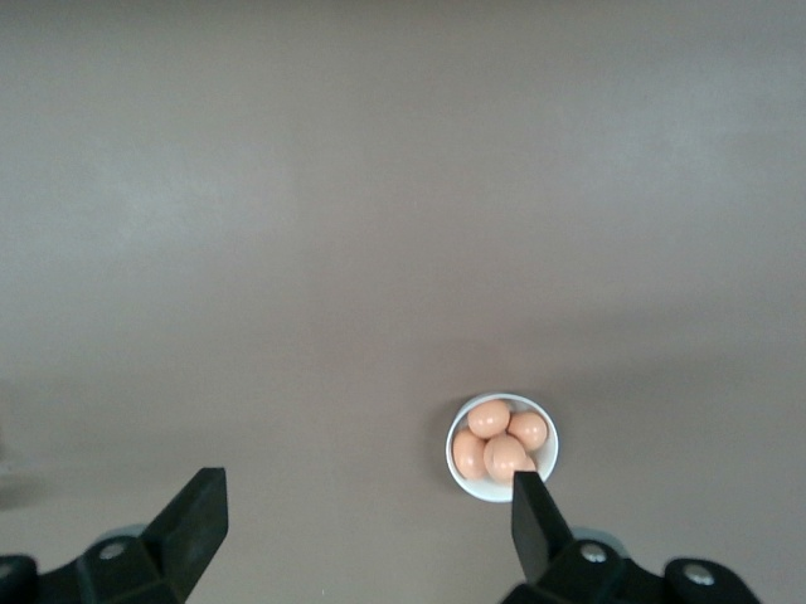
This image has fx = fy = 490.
Tell me the gap between the fingertips and the orange-brown egg at [469, 447].
=> 36.6 cm
how far till the fingertips are even with the round white bowl at [485, 490]
=> 33.3 cm
How far left or right should I steer the arm to line up with the round white bowl at [485, 490]?
=> right by 9.8 cm
Tool frame: the round white bowl at [485, 490]'s up/down offset from the tool axis?
=> down by 17.8 cm
